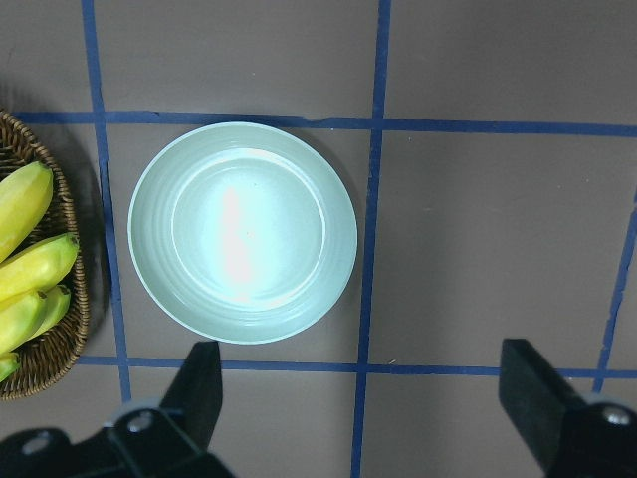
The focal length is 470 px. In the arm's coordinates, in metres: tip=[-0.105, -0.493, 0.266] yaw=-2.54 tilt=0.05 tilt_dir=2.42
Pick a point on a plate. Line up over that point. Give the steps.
Plate: pixel (242, 221)
Going straight down, the gripper lands at: (342, 209)
Error right in the picture ~ -0.090 m
Error up in the picture ~ -0.012 m
Picture right, in the arm's axes = (cos(yaw), sin(yaw)) = (cos(-2.54), sin(-2.54)) = (-0.824, -0.566)
Picture up, in the arm's axes = (-sin(yaw), cos(yaw)) = (0.566, -0.824)
Move = error right * picture right + error up * picture up = -0.090 * (-0.824, -0.566) + (-0.012) * (0.566, -0.824) = (0.067, 0.061) m
Goal = tip + move = (-0.105, -0.493) + (0.067, 0.061) = (-0.038, -0.432) m
Length of the move = sqrt(0.067**2 + 0.061**2) = 0.091 m
Lined up already (within 0.02 m)? 0.091 >= 0.02, so no
